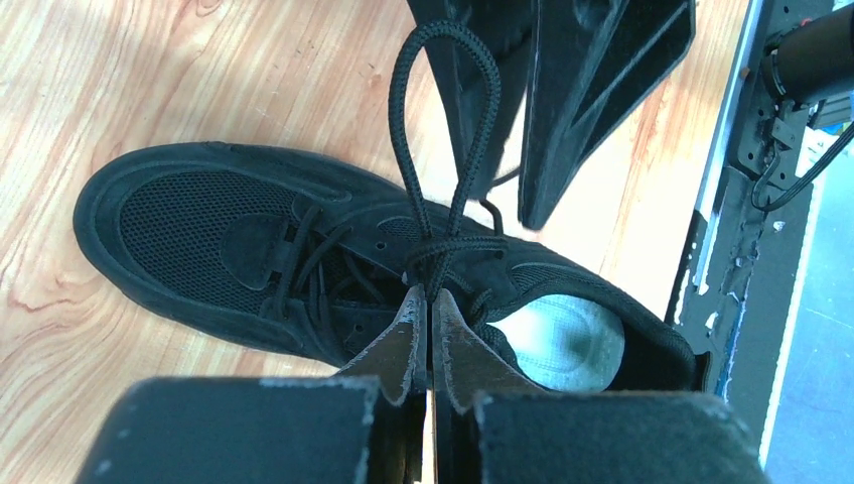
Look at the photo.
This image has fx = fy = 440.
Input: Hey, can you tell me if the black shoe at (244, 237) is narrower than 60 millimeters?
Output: no
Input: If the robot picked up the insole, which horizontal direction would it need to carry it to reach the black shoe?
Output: left
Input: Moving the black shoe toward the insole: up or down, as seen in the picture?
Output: down
